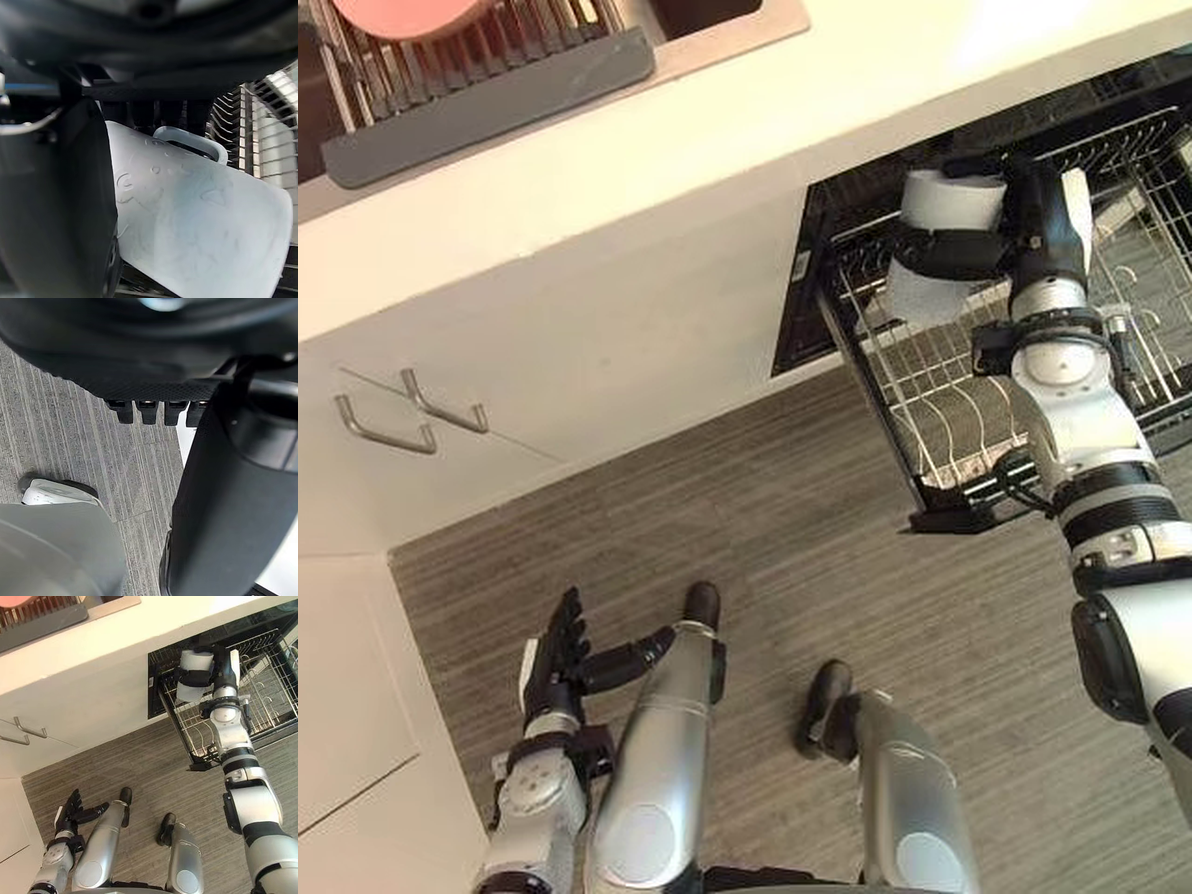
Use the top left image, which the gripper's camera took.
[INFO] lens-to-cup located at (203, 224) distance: 73 millimetres
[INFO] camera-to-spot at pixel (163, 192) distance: 83 millimetres
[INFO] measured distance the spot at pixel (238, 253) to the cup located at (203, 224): 16 millimetres
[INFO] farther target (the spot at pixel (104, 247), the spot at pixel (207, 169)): The spot at pixel (207, 169)
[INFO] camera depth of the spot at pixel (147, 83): 58 millimetres
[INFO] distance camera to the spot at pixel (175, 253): 72 millimetres
